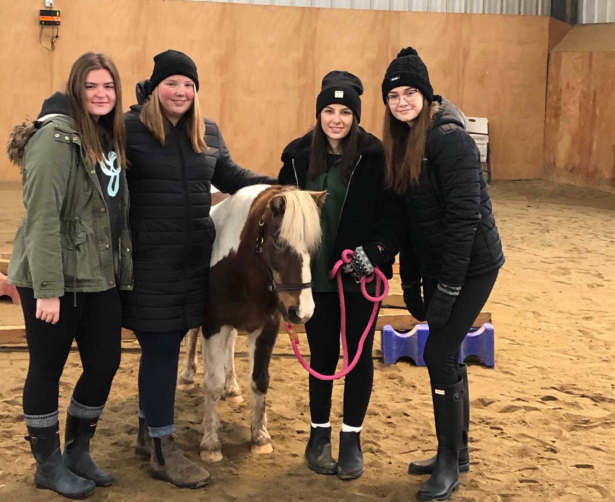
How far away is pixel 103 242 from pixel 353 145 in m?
0.94

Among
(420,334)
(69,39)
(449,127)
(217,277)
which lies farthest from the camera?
(69,39)

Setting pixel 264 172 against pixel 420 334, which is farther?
pixel 264 172

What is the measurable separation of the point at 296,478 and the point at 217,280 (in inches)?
33.1

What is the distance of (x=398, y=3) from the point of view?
11.6m

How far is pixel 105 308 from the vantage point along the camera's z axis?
91.7 inches

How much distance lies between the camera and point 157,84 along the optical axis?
2.43 meters

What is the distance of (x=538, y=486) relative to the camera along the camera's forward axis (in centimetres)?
266

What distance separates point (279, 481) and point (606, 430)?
1564 millimetres

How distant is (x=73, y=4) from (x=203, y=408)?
8441mm

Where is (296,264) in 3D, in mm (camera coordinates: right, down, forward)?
(-39, 49, 2438)

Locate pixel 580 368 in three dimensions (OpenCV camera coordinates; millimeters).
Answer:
(1566, 671, 3936)

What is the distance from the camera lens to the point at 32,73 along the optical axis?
10094 mm

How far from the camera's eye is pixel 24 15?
9922mm

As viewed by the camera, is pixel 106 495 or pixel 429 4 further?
pixel 429 4

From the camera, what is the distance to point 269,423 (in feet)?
10.6

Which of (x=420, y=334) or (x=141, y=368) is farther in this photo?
(x=420, y=334)

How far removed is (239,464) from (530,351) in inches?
85.1

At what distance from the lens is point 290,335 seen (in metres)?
2.83

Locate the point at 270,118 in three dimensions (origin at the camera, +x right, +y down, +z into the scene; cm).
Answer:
(-60, -212, 1105)

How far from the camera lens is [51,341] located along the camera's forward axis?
227 cm

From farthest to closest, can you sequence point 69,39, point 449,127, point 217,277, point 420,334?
point 69,39 → point 420,334 → point 217,277 → point 449,127

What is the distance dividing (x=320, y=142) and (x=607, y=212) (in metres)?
7.69
